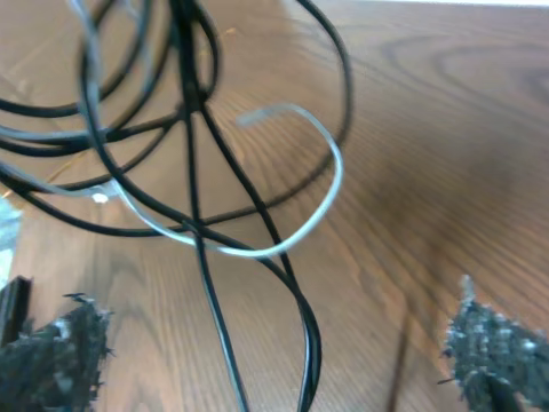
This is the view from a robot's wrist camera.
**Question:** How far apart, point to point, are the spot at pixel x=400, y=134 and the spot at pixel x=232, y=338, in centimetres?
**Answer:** 25.7 centimetres

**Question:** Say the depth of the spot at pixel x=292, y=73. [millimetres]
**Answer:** 590 millimetres

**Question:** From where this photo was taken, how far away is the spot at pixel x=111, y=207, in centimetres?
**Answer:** 61.6 centimetres

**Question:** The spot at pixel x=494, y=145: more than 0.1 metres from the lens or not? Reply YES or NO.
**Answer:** YES

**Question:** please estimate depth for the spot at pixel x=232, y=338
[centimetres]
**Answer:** 32.5 centimetres

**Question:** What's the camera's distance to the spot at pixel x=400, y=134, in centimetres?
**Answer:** 38.0 centimetres

